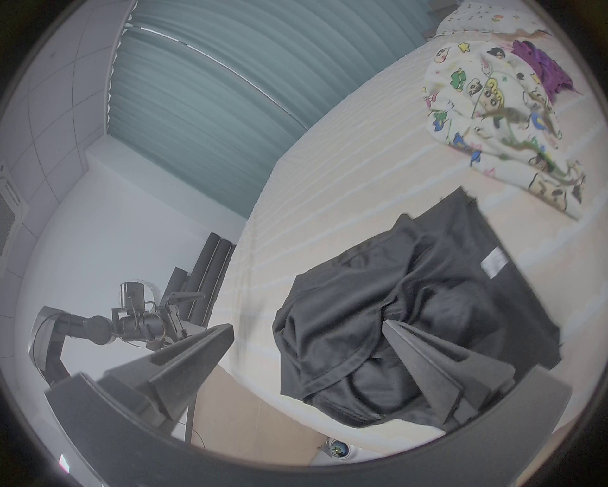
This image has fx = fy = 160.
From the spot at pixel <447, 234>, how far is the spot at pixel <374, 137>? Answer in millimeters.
~336 millimeters

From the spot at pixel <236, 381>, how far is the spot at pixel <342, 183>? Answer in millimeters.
~539 millimeters

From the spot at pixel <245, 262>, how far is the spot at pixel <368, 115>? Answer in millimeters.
~685 millimeters

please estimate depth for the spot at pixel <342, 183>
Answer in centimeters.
~36.3 centimeters

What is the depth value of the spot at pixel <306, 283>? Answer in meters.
~0.271 meters

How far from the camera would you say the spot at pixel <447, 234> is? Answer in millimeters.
~139 millimeters

